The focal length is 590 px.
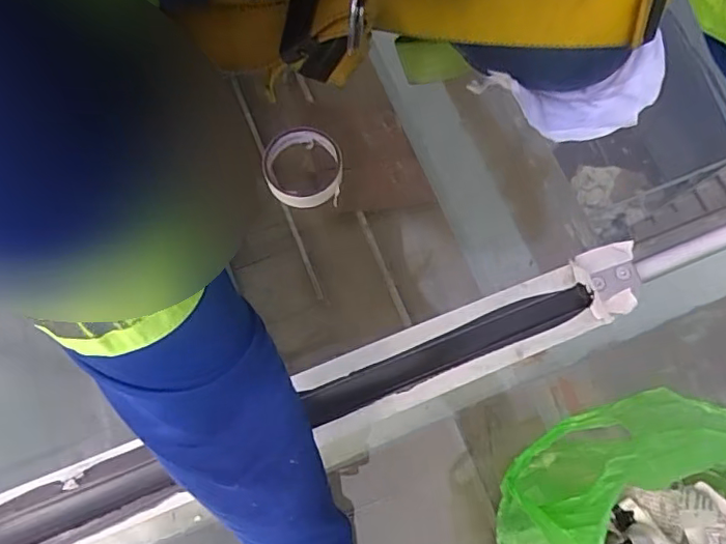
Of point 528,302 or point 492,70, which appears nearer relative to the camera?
point 492,70

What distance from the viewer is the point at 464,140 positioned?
122.1cm

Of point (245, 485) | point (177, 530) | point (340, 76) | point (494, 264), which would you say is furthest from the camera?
point (494, 264)

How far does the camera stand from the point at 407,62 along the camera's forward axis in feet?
2.25

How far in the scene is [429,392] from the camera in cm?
58.9

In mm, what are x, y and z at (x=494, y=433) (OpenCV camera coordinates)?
(236, 290, 1050)

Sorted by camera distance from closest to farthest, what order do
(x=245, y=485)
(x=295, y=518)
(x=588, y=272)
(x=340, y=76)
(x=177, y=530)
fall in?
(x=245, y=485) → (x=295, y=518) → (x=340, y=76) → (x=588, y=272) → (x=177, y=530)

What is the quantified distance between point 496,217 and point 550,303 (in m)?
0.61

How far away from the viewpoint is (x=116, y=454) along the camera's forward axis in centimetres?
56.4

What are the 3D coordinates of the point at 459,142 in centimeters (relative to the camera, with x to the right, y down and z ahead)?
(20.3, -27.0, 122.2)

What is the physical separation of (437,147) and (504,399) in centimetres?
52.7

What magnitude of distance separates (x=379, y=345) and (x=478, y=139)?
75.0 centimetres

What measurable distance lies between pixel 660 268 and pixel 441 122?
2.089 feet

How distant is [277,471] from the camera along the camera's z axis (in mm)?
383

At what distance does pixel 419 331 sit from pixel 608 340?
0.46m

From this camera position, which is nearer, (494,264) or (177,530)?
(177,530)

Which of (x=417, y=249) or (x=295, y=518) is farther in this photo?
(x=417, y=249)

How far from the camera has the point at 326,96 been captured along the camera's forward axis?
4.288 ft

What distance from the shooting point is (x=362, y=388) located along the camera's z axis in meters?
0.59

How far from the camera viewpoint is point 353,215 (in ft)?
4.05

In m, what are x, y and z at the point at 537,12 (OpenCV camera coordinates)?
(0.132, -0.196, 0.442)

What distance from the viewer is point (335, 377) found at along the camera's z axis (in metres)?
0.59

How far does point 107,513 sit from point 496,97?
120.3cm
